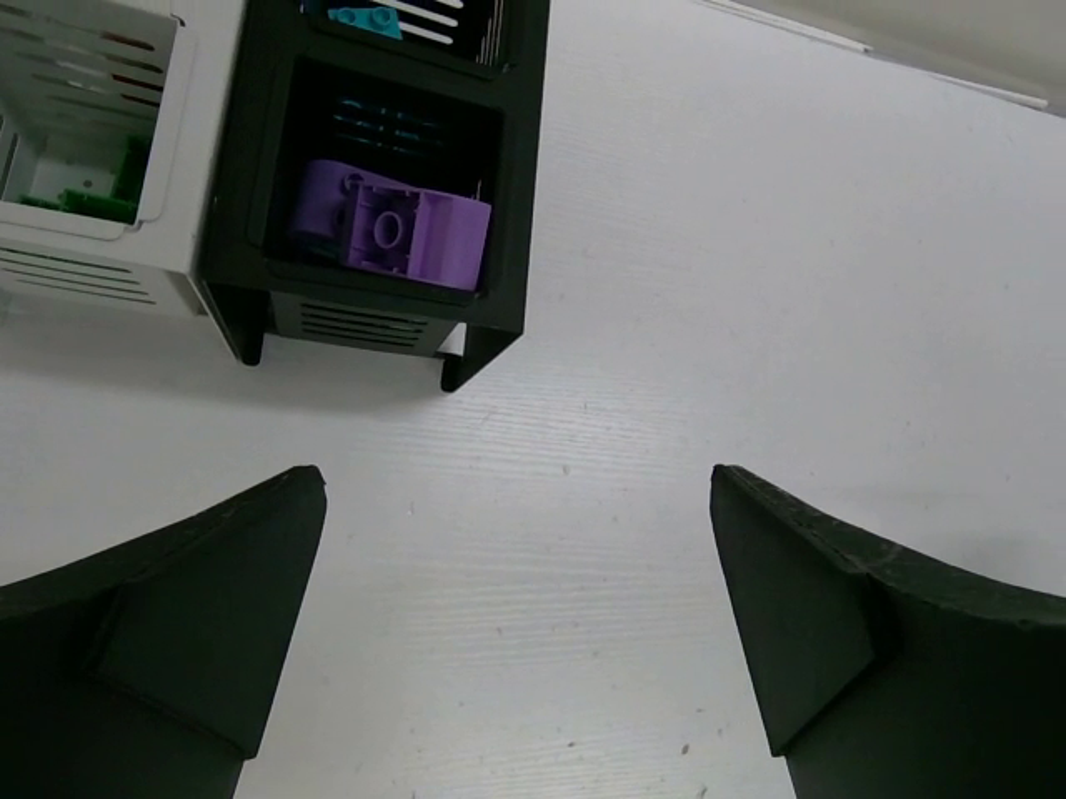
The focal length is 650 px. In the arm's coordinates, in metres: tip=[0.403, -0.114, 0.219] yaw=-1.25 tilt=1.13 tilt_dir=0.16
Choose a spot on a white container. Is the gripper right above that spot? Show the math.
White container: at (97, 74)
Going straight down, the gripper lands at: (397, 517)
Offset right in the picture ≈ -0.130 m
Offset up in the picture ≈ 0.158 m
Picture right, in the arm's axes = (cos(yaw), sin(yaw)) = (cos(-1.25), sin(-1.25)) = (0.315, -0.949)
Picture up, in the arm's axes = (-sin(yaw), cos(yaw)) = (0.949, 0.315)
Move = offset right × picture right + offset up × picture up = -0.130 × (0.315, -0.949) + 0.158 × (0.949, 0.315) = (0.109, 0.173) m
New position = tip + move = (0.403, -0.114) + (0.109, 0.173) = (0.512, 0.059) m
Distance to move = √(0.109² + 0.173²) = 0.204 m
Lined up (within 0.02 m)? 0.204 ≥ 0.02, so no
